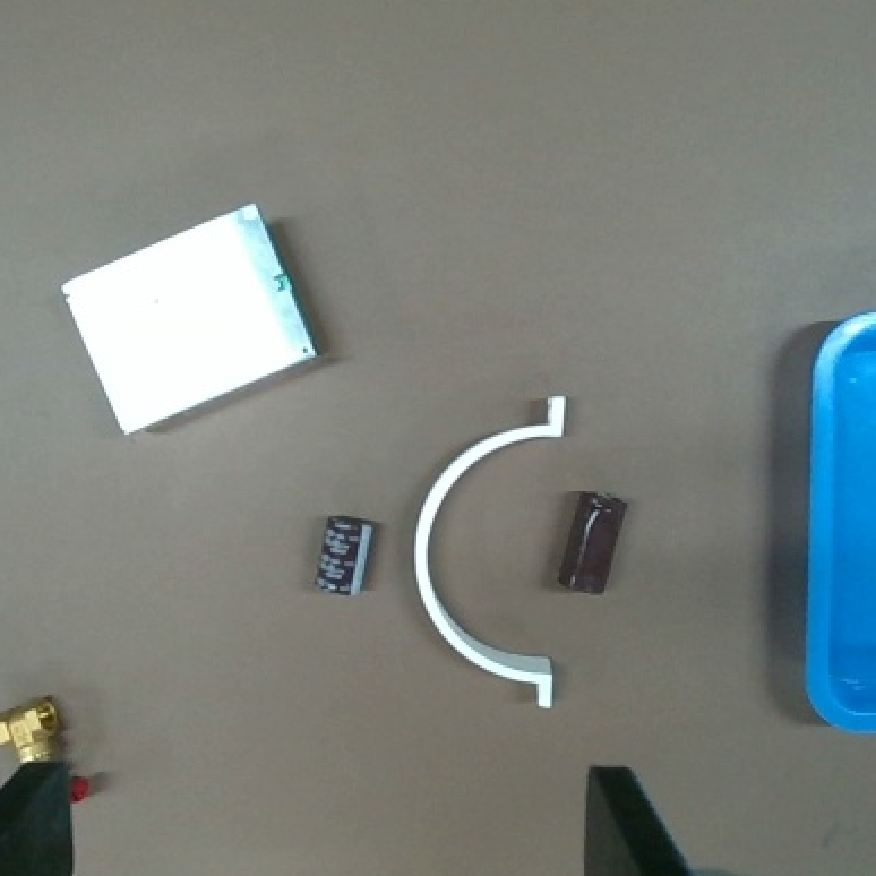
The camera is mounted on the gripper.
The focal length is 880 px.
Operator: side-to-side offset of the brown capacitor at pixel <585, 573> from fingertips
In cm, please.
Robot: 13.7 centimetres right
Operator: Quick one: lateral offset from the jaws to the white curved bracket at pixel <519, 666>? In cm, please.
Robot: 9.8 centimetres right
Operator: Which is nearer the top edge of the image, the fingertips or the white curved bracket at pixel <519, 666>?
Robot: the white curved bracket at pixel <519, 666>
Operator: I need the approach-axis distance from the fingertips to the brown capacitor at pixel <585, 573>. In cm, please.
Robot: 38.9 centimetres
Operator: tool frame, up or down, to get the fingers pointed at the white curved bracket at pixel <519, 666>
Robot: down
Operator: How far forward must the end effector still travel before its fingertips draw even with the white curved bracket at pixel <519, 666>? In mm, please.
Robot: 398 millimetres
